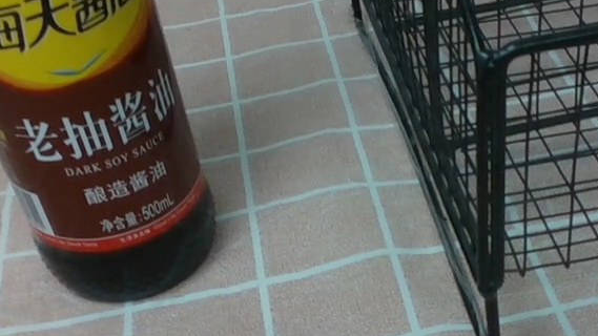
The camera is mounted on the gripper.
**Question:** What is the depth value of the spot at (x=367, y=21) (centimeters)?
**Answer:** Estimated at 47.0 cm.

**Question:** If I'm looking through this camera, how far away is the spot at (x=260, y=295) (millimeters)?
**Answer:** 340 mm or so.

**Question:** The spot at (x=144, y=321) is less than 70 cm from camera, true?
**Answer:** Yes

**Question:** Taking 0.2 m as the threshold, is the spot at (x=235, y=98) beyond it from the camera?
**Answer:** Yes

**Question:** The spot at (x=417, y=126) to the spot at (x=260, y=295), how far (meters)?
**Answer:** About 0.089 m apart.

